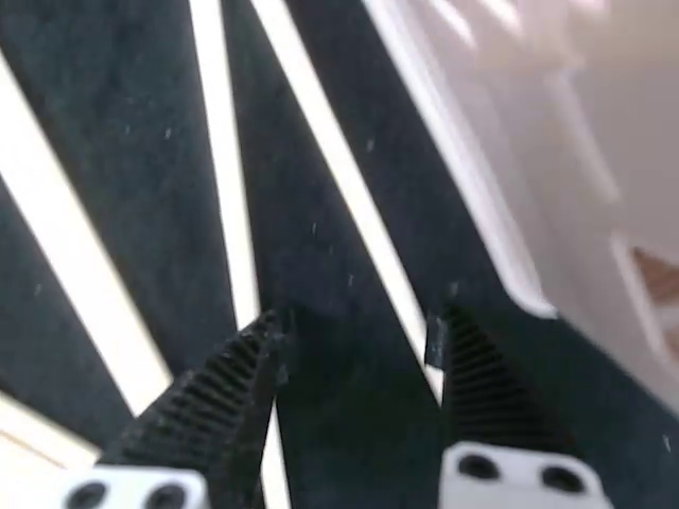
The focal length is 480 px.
Q1. Compute the depth of the spot at pixel (115,97) in camera coordinates. Answer in m.
A1. 0.103

Q2. If I'm looking through this camera, how far away is the spot at pixel (591,348) in m?
A2. 0.134

Q3. How big is the depth gap between the spot at pixel (288,392) and the spot at pixel (494,389) in m?
A3. 0.032

Q4. How far is the spot at pixel (106,60) from where the picture was taken in m?
A4. 0.103

